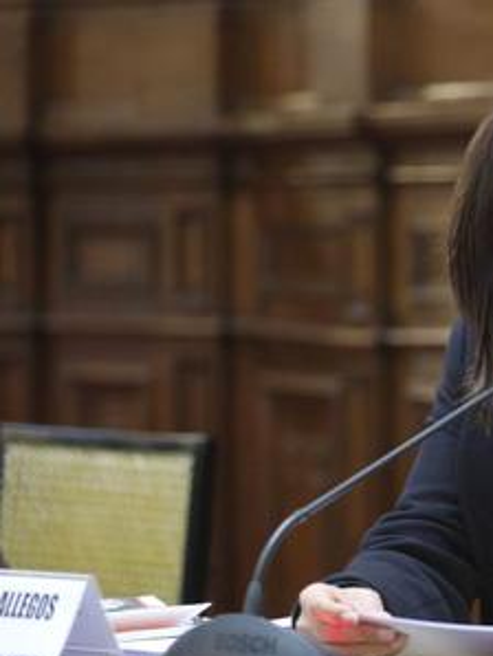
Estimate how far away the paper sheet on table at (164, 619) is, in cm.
486.3
